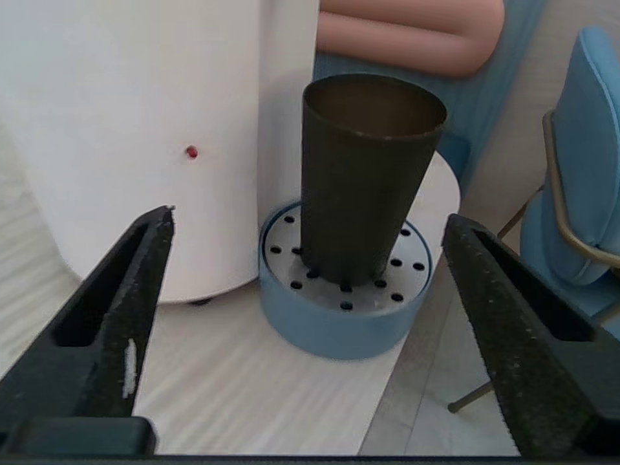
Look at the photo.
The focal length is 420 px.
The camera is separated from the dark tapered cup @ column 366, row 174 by 217 millimeters.
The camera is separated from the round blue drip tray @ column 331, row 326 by 267 millimeters.
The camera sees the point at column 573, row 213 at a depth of 733 millimeters.
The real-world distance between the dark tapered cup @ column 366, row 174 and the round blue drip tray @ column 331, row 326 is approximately 103 millimeters.
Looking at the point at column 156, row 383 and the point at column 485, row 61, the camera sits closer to the point at column 156, row 383.
